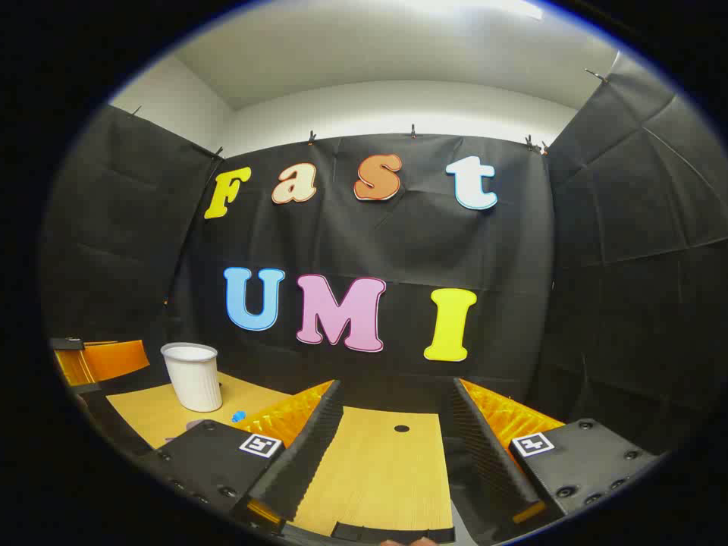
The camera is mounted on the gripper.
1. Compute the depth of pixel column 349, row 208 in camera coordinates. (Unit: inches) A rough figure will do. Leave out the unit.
41
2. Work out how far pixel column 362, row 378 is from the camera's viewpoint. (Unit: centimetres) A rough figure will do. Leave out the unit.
93
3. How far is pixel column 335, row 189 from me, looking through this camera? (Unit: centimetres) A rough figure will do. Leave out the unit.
107
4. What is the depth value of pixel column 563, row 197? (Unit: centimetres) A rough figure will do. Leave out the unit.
70
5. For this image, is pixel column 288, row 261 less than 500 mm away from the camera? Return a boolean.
false
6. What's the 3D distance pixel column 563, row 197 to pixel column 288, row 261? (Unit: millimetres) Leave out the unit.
1233
